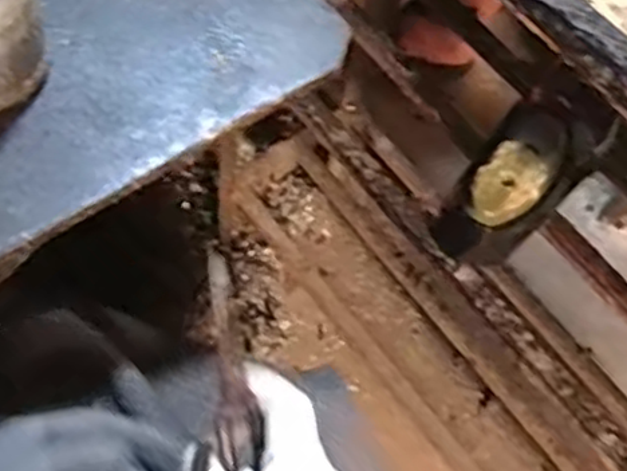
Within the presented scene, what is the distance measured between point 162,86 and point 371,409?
74.4cm

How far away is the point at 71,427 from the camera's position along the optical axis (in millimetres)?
502

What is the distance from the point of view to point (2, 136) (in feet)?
1.688

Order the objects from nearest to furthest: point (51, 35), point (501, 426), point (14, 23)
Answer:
point (14, 23) < point (51, 35) < point (501, 426)

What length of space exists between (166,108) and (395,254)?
23.32 inches

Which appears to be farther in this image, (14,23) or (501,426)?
(501,426)

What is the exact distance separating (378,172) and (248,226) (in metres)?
0.563

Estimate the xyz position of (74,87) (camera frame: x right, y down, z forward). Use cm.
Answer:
(-15.5, -9.5, 52.9)

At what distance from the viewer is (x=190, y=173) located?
51.44 inches

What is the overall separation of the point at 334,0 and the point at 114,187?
417mm

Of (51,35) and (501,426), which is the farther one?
(501,426)

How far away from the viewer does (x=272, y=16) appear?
0.575 meters

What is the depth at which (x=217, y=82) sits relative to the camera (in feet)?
1.792

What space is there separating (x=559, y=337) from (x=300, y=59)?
629 mm

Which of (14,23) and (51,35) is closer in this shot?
(14,23)

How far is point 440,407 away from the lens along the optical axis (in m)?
1.243

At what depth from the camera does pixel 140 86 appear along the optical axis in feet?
1.768

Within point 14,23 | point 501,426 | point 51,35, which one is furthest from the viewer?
point 501,426

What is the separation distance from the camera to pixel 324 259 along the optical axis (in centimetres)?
129.8

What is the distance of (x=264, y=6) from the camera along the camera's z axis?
1.898ft

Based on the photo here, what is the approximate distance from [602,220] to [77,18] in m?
1.071

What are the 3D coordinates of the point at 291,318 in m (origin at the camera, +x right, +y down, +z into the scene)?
(-0.034, 0.118, 1.250)

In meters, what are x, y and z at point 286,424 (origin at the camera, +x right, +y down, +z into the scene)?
(-0.016, 0.104, 0.484)
